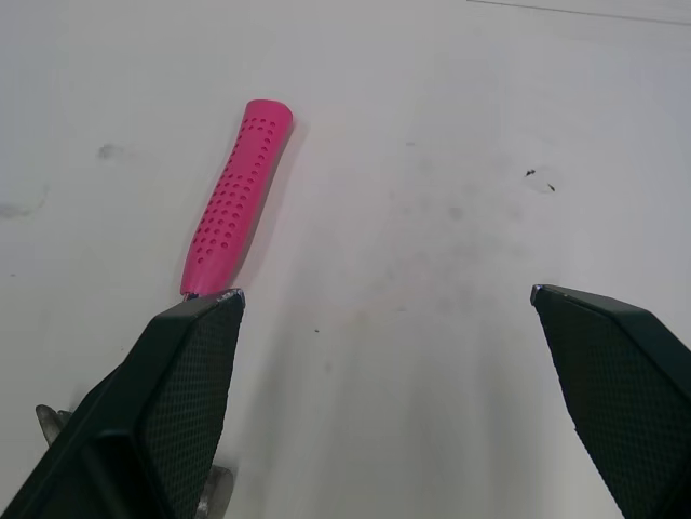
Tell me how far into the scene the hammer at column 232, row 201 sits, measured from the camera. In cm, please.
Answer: 18.1
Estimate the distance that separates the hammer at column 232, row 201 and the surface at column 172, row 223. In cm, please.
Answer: 4.2
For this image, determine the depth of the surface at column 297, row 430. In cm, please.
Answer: 15.6
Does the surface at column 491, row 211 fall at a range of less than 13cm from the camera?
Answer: nope
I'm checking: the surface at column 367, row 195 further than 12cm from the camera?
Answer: yep
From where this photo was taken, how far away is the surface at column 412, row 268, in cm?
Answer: 18.4
